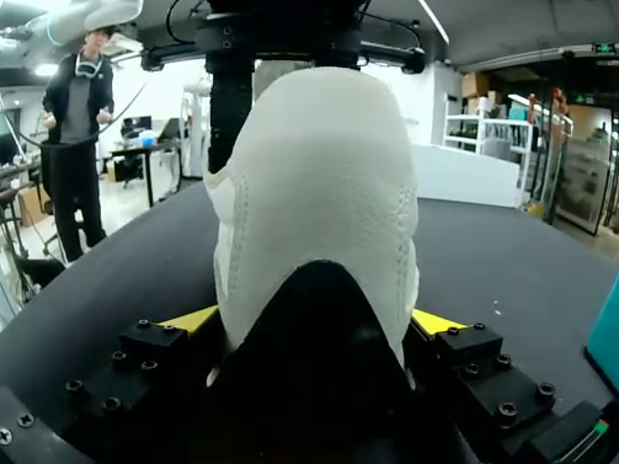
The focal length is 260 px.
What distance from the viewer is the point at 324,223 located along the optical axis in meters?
0.077

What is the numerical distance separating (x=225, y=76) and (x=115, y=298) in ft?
0.513

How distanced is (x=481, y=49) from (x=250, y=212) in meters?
5.005

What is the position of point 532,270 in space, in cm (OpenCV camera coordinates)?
(23.7, 4.4, 20.0)

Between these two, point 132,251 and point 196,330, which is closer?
point 196,330

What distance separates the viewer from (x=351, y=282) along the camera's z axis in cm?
7.6

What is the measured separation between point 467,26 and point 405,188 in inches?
201.82

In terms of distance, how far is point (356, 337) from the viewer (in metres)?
0.072

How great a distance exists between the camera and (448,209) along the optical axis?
1.293ft

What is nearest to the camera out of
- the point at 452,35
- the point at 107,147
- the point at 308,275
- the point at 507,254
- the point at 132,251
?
the point at 308,275

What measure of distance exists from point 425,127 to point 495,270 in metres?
5.275

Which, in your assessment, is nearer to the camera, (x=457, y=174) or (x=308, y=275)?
(x=308, y=275)

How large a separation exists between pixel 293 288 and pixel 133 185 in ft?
15.327

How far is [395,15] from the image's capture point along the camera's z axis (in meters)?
3.247

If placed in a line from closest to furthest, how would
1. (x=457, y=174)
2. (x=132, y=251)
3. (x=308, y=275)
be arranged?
(x=308, y=275)
(x=132, y=251)
(x=457, y=174)

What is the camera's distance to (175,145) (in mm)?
1994

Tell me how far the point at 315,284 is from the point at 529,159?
370.1 cm

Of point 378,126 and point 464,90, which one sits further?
point 464,90

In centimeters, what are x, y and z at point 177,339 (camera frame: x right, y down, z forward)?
(-4.2, 3.5, 7.1)

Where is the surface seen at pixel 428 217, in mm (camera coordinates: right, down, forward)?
(171, -20, 346)

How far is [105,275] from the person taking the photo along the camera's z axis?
16.0cm

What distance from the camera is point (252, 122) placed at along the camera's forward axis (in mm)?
81

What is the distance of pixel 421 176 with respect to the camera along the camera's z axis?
0.440 meters
